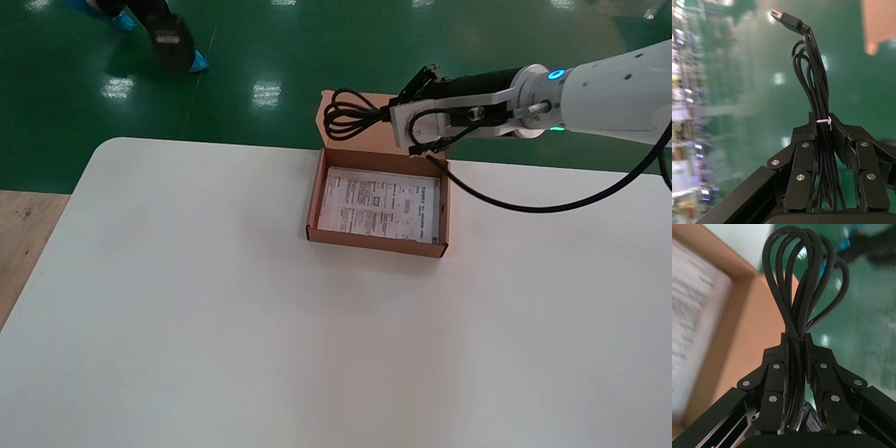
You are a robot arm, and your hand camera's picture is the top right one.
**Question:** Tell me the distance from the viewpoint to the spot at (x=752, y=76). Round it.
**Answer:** 1.08 m, roughly.

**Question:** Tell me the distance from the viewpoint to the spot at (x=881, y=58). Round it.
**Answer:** 0.50 m, roughly.

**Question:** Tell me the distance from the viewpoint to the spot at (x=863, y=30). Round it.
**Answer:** 0.53 m, roughly.

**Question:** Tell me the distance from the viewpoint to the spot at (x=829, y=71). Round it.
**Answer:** 0.65 m, roughly.

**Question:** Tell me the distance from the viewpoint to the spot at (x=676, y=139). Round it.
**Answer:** 2.90 m, roughly.

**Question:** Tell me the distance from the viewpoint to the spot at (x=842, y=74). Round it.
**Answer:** 0.61 m, roughly.

